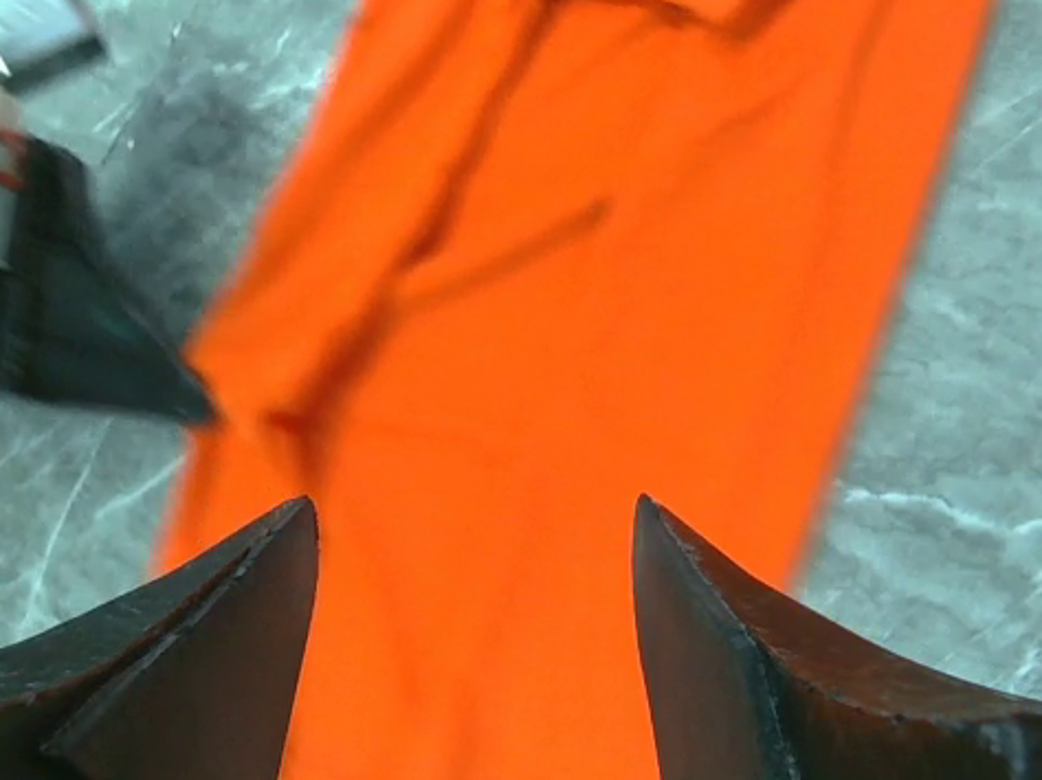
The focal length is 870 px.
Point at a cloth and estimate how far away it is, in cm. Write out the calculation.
Pixel: (588, 227)
Endpoints: (258, 227), (842, 436)
Size in pixels = √((842 - 258)² + (436 - 227)²) = 620 px
True size ≈ 24.8 cm
Depth = focal length × true size / size in pixels = 870 × 24.8 / 620 = 34.8 cm
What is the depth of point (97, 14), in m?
0.41
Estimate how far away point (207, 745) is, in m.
0.10
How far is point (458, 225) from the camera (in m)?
0.34
